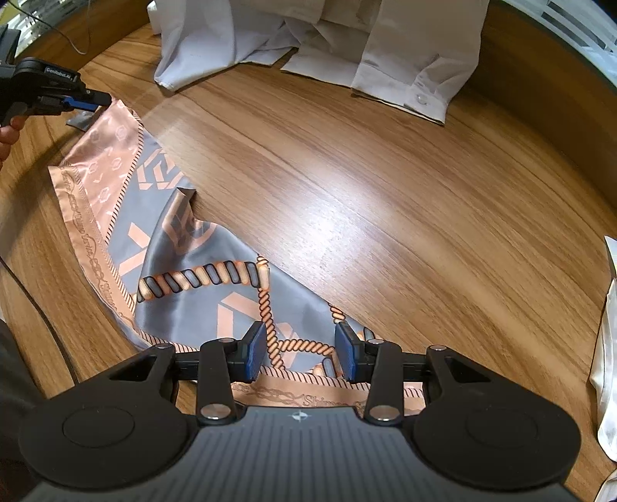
- Find the real distance, not the image one, between the wide wooden tabletop near (385, 185) and the point at (342, 82).
- approx. 14.1 cm
- If I'm looking through this camera, how far away is the wide wooden tabletop near (385, 185)?
- approx. 21.8 cm
- Find the real distance, not the image one, between the point at (516, 150) and the point at (177, 87).
- approx. 39.6 cm
- delta depth the point at (516, 150) vs the point at (449, 362)?
- approx. 15.7 cm
- How far is the point at (177, 87) from me, looking through this camera?
- approx. 27.1 cm
- Say the depth of the point at (66, 161).
- approx. 24.7 cm
- Find the distance between the point at (145, 357) and the point at (449, 362).
- approx. 9.7 cm
- Need to know if the point at (145, 357) is further from the camera than the point at (314, 209). True or false?
- false
